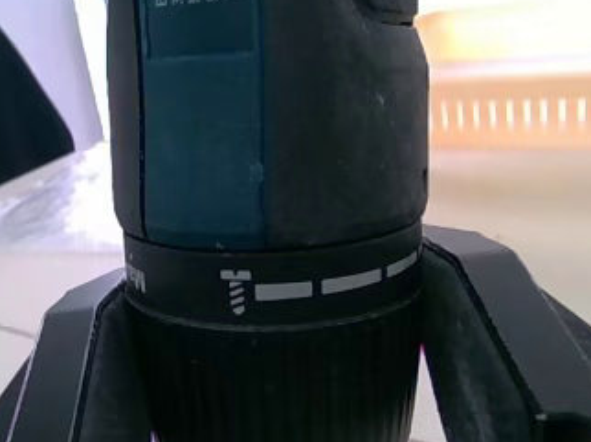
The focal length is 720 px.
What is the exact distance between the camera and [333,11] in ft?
0.233

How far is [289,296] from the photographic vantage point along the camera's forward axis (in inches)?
2.98

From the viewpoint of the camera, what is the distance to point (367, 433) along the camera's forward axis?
86 millimetres

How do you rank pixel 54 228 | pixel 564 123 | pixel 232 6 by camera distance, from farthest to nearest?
pixel 54 228
pixel 564 123
pixel 232 6

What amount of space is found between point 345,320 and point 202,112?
2.7 centimetres

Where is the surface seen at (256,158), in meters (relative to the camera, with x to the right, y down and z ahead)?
(-0.004, -0.006, 0.072)

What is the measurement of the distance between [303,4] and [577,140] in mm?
357

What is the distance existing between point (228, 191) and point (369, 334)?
0.023 meters

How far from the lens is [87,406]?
6.5 cm

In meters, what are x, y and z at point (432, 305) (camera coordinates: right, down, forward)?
(0.016, 0.010, 0.088)

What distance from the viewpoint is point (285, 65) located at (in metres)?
0.070

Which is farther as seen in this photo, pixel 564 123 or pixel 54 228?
pixel 54 228

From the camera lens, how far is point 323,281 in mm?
76

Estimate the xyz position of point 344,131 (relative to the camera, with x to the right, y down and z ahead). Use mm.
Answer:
(5, -9, 73)

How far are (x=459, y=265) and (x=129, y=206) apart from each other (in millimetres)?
37

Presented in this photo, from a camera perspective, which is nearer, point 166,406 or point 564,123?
point 166,406

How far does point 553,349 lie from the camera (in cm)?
6.8

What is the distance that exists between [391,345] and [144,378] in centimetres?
3.0

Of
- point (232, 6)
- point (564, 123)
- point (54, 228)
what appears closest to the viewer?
point (232, 6)

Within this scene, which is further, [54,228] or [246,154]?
[54,228]

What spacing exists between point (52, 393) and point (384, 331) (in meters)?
0.037

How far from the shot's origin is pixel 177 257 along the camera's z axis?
7.7cm

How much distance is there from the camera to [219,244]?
7.4 centimetres
